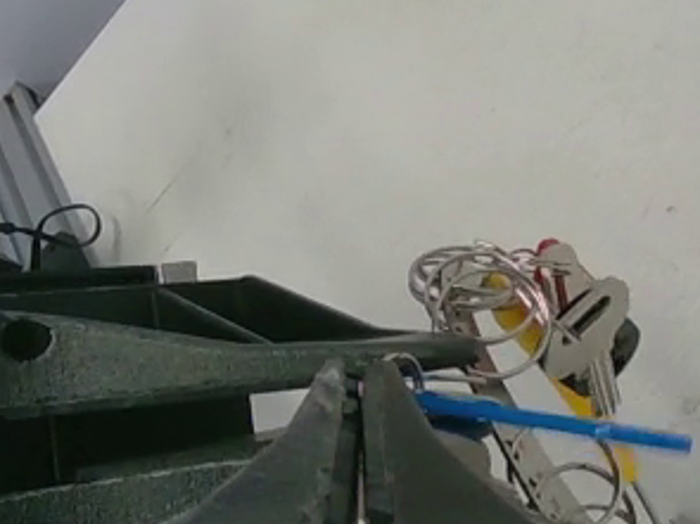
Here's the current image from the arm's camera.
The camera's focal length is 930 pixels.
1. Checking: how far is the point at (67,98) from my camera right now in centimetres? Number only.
72.9
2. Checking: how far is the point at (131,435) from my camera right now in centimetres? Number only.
18.3
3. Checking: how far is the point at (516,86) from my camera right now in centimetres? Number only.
44.8
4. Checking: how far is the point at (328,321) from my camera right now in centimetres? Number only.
20.0
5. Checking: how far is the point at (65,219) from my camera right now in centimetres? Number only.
66.2
